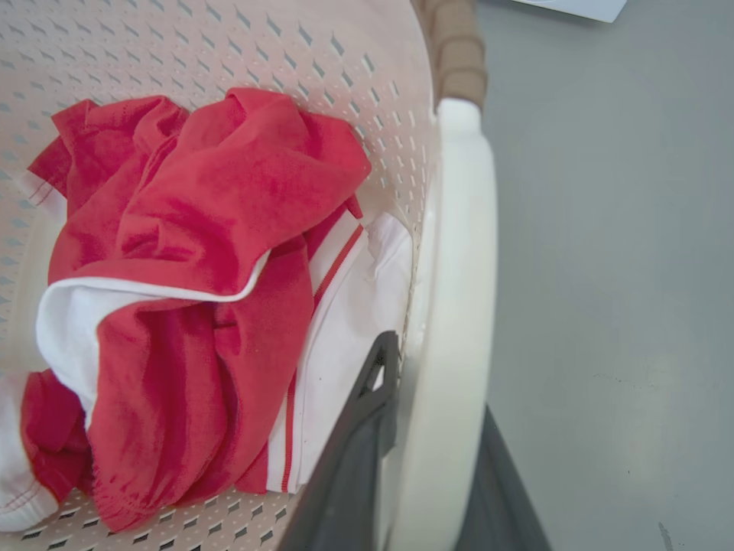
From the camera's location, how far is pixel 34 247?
0.749ft

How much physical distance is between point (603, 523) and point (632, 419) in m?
0.120

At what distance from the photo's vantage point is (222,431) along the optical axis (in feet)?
0.517

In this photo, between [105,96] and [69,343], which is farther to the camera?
[105,96]

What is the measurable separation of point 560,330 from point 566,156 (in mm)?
207

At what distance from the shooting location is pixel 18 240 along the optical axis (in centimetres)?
22.5

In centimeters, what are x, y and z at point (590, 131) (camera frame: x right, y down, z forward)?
(26.7, -17.3, 41.9)

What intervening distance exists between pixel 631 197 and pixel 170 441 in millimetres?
484

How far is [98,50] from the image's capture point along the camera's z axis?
181mm

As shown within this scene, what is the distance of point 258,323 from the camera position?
15.3 centimetres

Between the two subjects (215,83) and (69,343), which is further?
(215,83)

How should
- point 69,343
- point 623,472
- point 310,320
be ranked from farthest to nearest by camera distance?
1. point 623,472
2. point 310,320
3. point 69,343

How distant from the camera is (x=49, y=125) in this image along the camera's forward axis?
0.217m

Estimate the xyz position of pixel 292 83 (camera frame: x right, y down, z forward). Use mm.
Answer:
(-33, -85, 170)

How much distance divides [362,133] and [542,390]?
0.366m

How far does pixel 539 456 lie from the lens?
1.311 feet

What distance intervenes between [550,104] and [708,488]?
47.7 cm

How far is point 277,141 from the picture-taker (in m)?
0.151

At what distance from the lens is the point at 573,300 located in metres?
0.406

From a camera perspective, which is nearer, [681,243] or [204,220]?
[204,220]

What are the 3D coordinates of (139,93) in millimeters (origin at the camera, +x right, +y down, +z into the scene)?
(-114, -91, 197)

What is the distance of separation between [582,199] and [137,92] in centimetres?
42.7

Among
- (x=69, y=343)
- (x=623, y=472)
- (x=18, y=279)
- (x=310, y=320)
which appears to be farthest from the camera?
(x=623, y=472)
